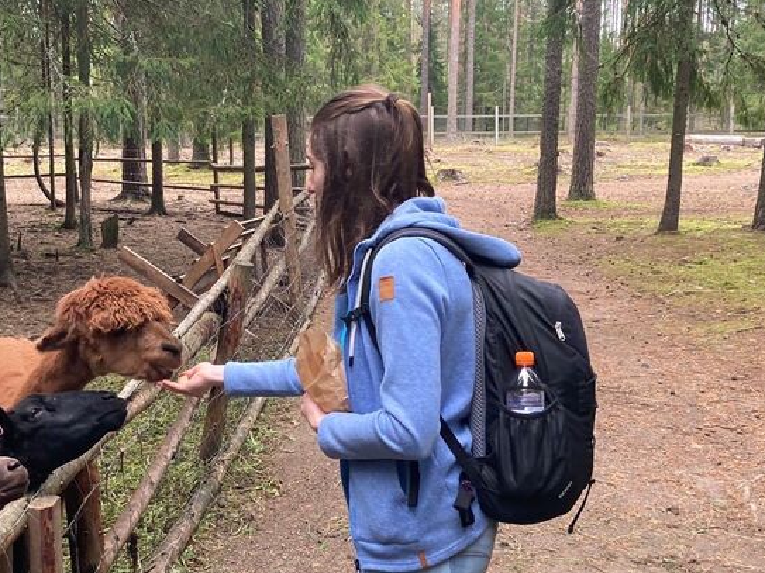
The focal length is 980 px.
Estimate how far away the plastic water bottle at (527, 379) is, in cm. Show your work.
Edge pixels: (526, 350), (526, 415)
True size ≈ 15.5 cm
Apparent size = 415 − 350 = 65 px
Distance = focal length × true size ÷ apparent size = 980 × 15.5 ÷ 65 = 233.7 cm
